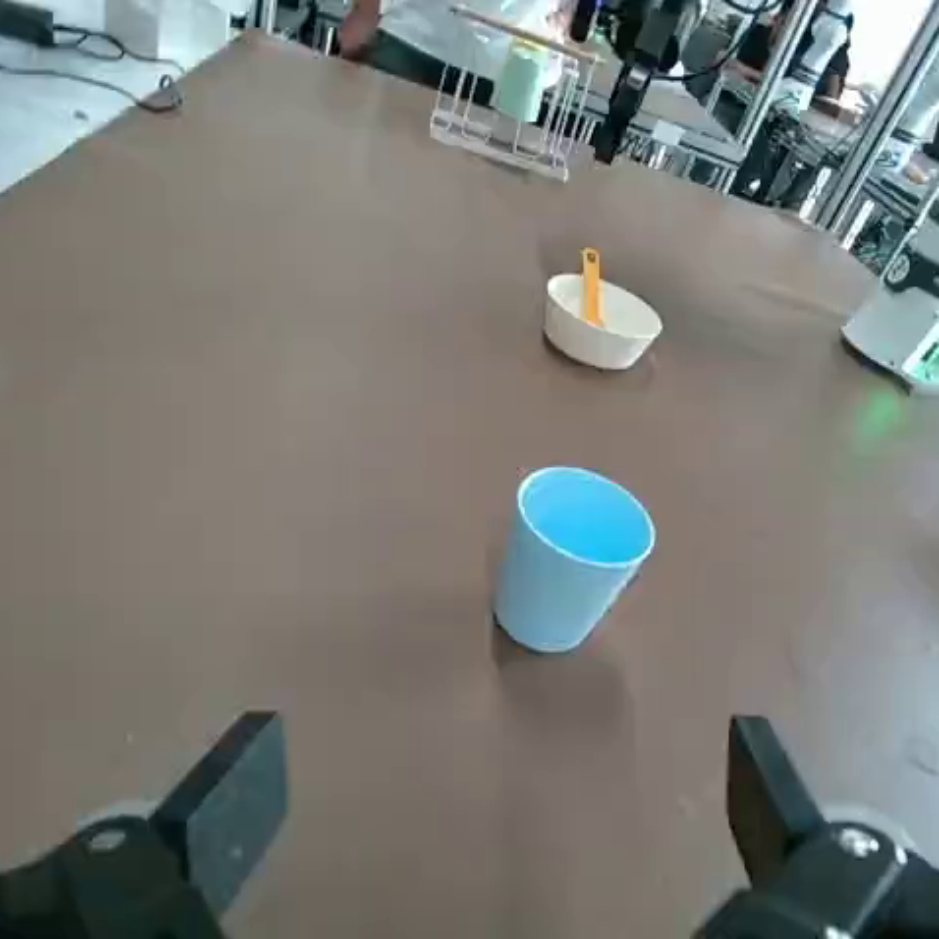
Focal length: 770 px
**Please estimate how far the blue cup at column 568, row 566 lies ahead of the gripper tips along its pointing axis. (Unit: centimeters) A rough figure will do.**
The forward distance from the fingertips along the gripper's axis to the blue cup at column 568, row 566 is 22 cm.

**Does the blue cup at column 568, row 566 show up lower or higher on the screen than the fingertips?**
In the photo, the blue cup at column 568, row 566 appears higher than the fingertips.

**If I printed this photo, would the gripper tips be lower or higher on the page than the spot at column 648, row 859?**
The gripper tips are higher in the photo.

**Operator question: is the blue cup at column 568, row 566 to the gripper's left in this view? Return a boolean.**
False

